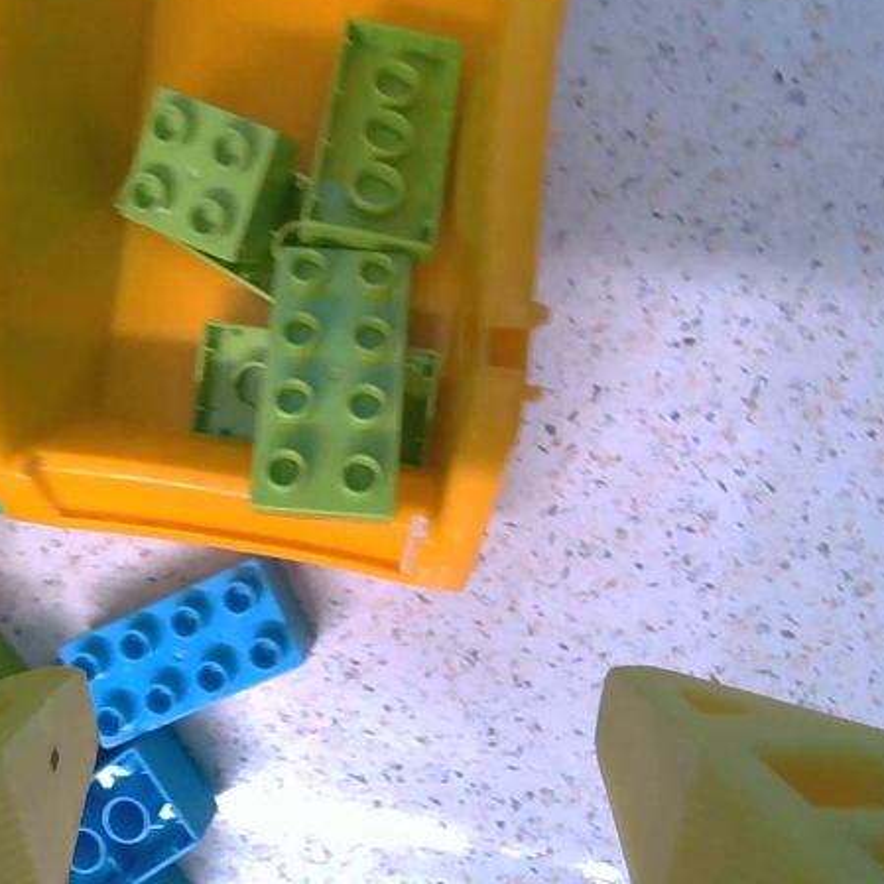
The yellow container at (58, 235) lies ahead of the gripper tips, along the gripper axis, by 124 millimetres.
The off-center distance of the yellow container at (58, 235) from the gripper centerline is 71 millimetres left.
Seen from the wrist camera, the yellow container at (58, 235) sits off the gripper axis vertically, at 29 millimetres up.
